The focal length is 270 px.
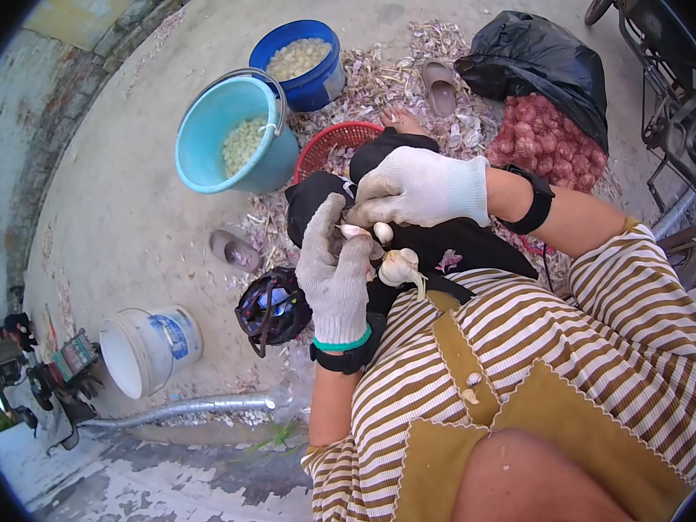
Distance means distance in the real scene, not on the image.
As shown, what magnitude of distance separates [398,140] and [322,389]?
16.85 inches

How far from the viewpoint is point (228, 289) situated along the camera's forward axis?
2.963 feet

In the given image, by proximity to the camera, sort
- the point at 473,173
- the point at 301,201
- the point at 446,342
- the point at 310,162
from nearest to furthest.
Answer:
the point at 473,173 → the point at 446,342 → the point at 301,201 → the point at 310,162

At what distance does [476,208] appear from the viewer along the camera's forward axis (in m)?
0.196

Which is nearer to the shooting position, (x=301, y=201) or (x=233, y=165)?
(x=301, y=201)

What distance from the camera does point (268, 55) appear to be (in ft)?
2.066

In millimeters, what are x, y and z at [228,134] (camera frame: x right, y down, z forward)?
(-392, -414, 744)

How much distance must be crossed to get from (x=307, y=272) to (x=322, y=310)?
1.65 inches

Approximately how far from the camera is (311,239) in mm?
243

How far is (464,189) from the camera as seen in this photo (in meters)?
0.191

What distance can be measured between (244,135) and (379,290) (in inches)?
27.40

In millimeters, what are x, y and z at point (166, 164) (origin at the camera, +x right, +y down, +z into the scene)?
(-806, -428, 931)

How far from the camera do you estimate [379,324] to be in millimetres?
335

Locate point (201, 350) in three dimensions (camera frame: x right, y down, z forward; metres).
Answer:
(-0.606, 0.363, 0.940)

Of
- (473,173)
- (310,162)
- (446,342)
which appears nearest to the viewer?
(473,173)

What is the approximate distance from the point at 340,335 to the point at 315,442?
16.4 cm

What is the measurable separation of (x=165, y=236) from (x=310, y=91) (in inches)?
32.91

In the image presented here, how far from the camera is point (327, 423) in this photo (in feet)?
0.931

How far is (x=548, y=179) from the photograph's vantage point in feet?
1.940

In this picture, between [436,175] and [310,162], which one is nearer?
[436,175]

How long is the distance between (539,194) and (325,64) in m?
0.626

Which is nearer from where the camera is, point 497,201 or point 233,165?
point 497,201

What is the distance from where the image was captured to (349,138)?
73.1 centimetres
